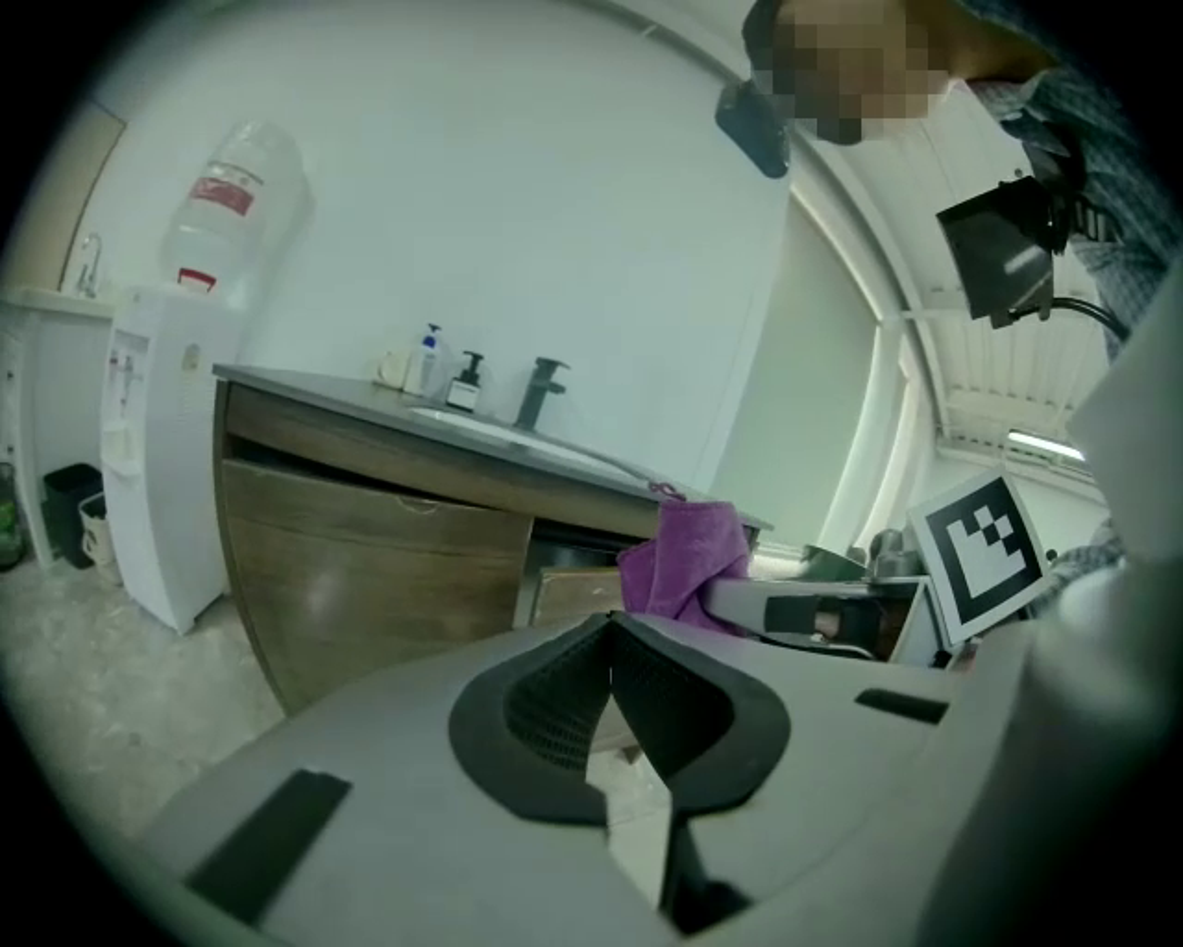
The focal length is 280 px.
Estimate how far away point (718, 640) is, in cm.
8.3
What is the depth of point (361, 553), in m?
0.243
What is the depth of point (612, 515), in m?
0.342
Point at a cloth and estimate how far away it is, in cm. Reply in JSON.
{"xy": [688, 555], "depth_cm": 16.9}
